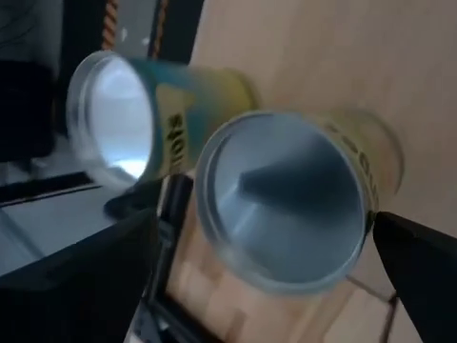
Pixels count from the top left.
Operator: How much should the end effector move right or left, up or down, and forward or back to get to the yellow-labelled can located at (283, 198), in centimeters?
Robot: 0.3 right, 1.2 up and 0.1 forward
